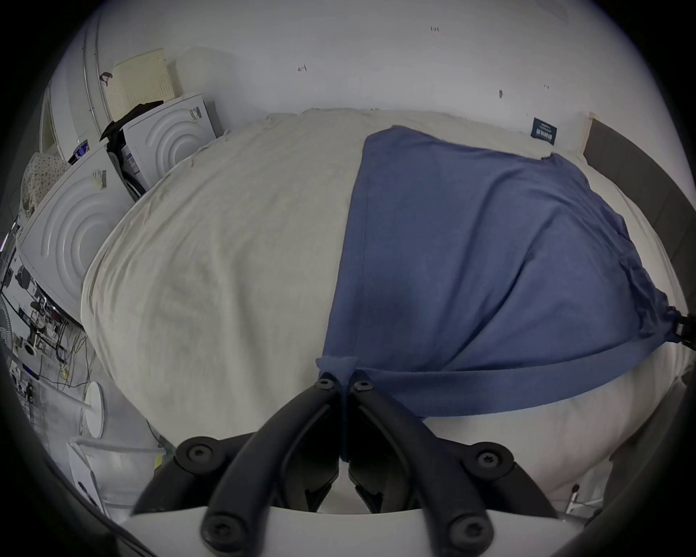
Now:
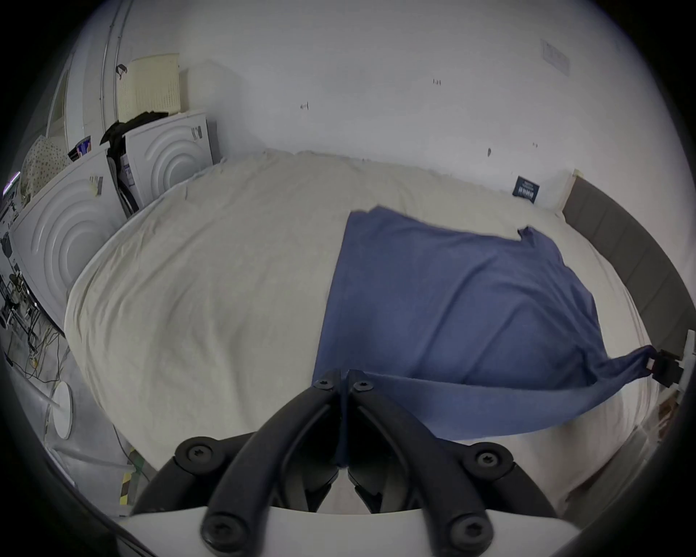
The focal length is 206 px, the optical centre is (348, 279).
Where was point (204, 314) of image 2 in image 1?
[208, 243]
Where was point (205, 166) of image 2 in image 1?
[209, 140]
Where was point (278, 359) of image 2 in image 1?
[290, 266]
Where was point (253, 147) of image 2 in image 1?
[255, 117]
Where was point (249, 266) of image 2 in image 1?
[258, 192]
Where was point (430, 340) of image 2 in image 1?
[474, 235]
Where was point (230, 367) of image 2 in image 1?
[232, 285]
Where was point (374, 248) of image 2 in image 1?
[393, 160]
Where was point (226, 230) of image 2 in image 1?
[233, 173]
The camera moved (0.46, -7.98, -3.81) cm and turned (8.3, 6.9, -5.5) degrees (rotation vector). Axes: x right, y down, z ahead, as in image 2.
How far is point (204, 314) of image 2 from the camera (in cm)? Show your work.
In image 1: (208, 243)
Lens distortion: too large to triangulate
Depth ≈ 23.3 cm
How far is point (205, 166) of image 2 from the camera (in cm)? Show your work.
In image 1: (209, 140)
Lens distortion: too large to triangulate
Depth ≈ 91.5 cm
